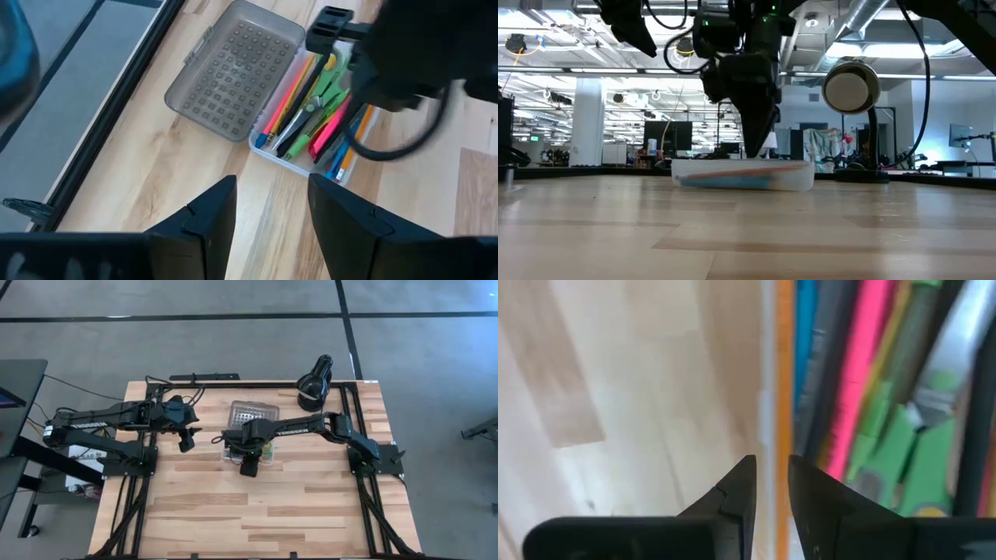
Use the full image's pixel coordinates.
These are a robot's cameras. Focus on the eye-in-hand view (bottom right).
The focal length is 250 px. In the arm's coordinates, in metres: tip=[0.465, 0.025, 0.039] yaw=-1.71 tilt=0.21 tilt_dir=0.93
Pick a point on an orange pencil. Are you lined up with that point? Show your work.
Orange pencil: at (785, 372)
Spot straight below the gripper: (778, 432)
Error right in the picture ≈ 0.003 m
Error up in the picture ≈ 0.036 m
Picture right, in the arm's axes = (cos(yaw), sin(yaw)) = (cos(-1.71), sin(-1.71)) = (-0.139, -0.990)
Picture up, in the arm's axes = (-sin(yaw), cos(yaw)) = (0.990, -0.139)
Move = error right * picture right + error up * picture up = 0.003 * (-0.139, -0.990) + 0.036 * (0.990, -0.139) = (0.035, -0.008) m
Goal = tip + move = (0.465, 0.025) + (0.035, -0.008) = (0.500, 0.017) m
Length of the move = sqrt(0.035^2 + (-0.008)^2) = 0.036 m
Lined up (within 0.02 m)? 0.036 >= 0.02, so no
